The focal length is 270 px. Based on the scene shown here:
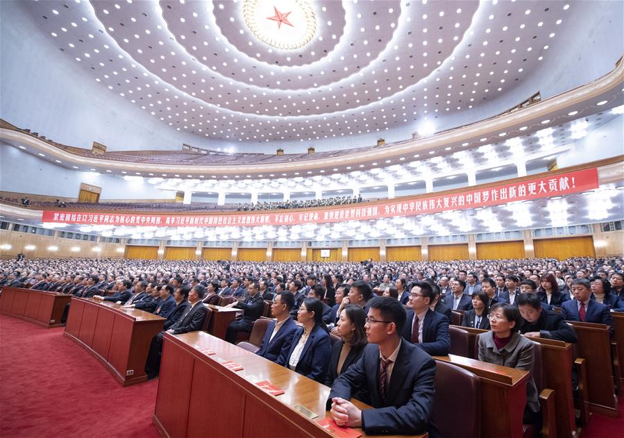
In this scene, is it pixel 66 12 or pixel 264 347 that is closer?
pixel 264 347

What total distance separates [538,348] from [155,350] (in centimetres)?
390

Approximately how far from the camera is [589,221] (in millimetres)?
12453

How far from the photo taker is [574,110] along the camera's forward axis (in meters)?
10.6

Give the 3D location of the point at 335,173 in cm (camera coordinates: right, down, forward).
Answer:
(164, -314, 1889)

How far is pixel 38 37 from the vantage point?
15.9 m

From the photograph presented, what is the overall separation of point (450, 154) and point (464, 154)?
74 cm

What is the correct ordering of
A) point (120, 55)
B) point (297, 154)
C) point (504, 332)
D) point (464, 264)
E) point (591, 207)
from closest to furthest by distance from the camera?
point (504, 332)
point (591, 207)
point (464, 264)
point (120, 55)
point (297, 154)

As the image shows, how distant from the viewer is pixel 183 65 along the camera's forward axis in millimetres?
17500

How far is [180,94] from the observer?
802 inches

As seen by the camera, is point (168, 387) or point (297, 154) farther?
point (297, 154)

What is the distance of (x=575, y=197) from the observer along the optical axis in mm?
9586

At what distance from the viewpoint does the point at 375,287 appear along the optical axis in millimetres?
6047

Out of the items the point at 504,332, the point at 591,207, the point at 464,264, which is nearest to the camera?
the point at 504,332

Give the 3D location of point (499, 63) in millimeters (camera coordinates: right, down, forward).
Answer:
(10096, -8376, 14609)

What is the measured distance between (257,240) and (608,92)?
19.5 metres

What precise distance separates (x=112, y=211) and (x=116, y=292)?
40.8ft

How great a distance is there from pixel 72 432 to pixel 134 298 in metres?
3.07

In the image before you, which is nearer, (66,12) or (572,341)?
(572,341)

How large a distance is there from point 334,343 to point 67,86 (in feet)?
82.2

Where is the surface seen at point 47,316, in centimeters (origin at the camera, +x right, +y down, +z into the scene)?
(-538, 199, 552)

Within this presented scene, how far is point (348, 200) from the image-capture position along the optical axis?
56.3ft

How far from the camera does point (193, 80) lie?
18844 millimetres
